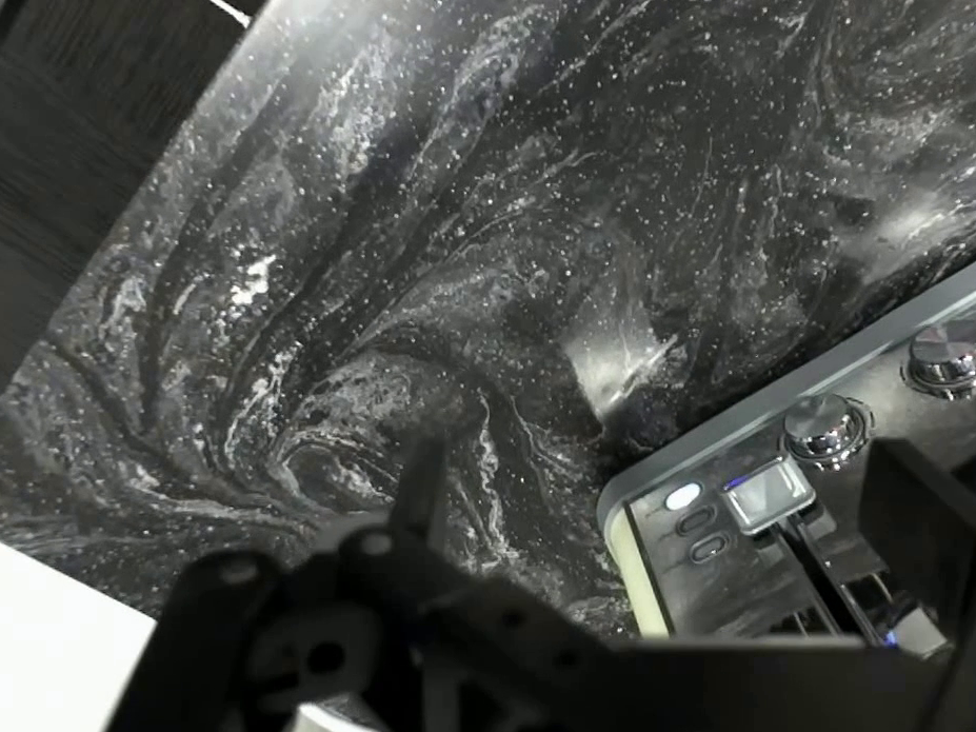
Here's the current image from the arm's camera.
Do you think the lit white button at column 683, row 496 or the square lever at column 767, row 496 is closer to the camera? The square lever
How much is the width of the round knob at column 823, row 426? Roughly 3.3 cm
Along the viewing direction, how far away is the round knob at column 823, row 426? Roughly 31.3 cm
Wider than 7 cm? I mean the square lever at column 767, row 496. No
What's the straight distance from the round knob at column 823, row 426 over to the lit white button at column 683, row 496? Roughly 6.9 cm
